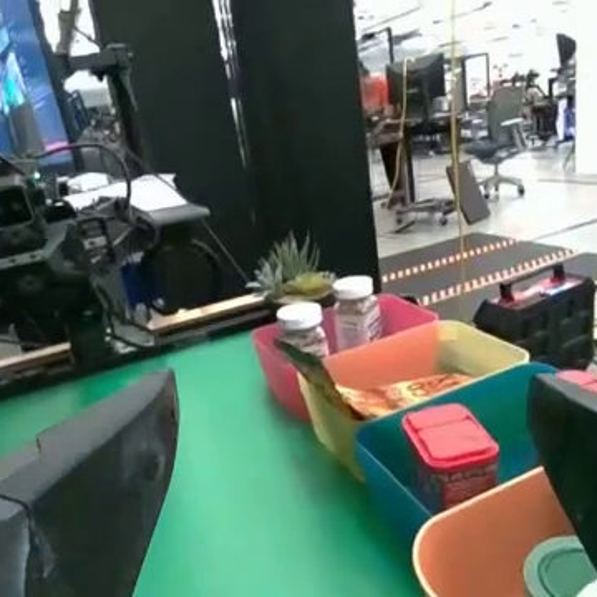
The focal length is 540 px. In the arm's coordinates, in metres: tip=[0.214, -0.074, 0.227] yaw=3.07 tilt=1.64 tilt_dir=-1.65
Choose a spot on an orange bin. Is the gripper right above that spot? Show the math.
Orange bin: at (475, 541)
Spot straight below the gripper: below the picture
Gap right in the picture ≈ 0.058 m
Gap up in the picture ≈ 0.144 m
Picture right, in the arm's axes = (cos(yaw), sin(yaw)) = (cos(3.07), sin(3.07)) = (-0.997, 0.072)
Picture up, in the arm's axes = (-sin(yaw), cos(yaw)) = (-0.072, -0.997)
Move = gap right · picture right + gap up · picture up = 0.058 · (-0.997, 0.072) + 0.144 · (-0.072, -0.997) = (-0.068, -0.139) m
Goal = tip + move = (0.214, -0.074) + (-0.068, -0.139) = (0.146, -0.213) m
Length of the move = √((-0.068)² + (-0.139)²) = 0.155 m
Lined up (within 0.02 m)? 0.155 ≥ 0.02, so no
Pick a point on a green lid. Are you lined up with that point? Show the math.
Green lid: at (559, 571)
Spot straight below the gripper: below the picture
Gap right in the picture ≈ 0.075 m
Gap up in the picture ≈ 0.080 m
Picture right, in the arm's axes = (cos(yaw), sin(yaw)) = (cos(3.07), sin(3.07)) = (-0.997, 0.072)
Picture up, in the arm's axes = (-sin(yaw), cos(yaw)) = (-0.072, -0.997)
Move = gap right · picture right + gap up · picture up = 0.075 · (-0.997, 0.072) + 0.080 · (-0.072, -0.997) = (-0.081, -0.074) m
Goal = tip + move = (0.214, -0.074) + (-0.081, -0.074) = (0.133, -0.148) m
Length of the move = √((-0.081)² + (-0.074)²) = 0.110 m
Lined up (within 0.02 m)? 0.110 ≥ 0.02, so no
